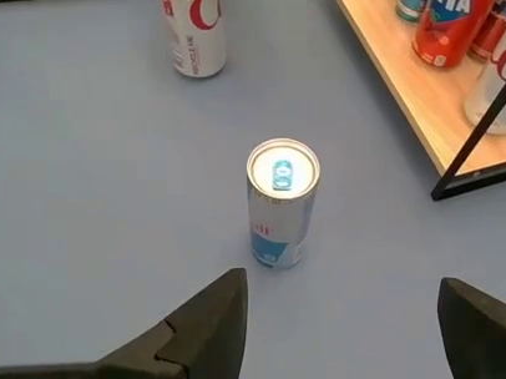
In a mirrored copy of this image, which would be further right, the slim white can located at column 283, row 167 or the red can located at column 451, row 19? the slim white can
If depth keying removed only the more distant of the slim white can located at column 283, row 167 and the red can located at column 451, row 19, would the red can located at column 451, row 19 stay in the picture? no
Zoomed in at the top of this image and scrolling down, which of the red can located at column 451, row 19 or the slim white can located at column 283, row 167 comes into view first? the red can
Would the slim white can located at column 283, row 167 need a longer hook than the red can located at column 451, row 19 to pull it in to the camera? no
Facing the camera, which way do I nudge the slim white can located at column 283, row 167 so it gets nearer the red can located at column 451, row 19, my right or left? left
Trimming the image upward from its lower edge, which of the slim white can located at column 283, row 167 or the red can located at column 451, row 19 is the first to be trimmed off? the slim white can
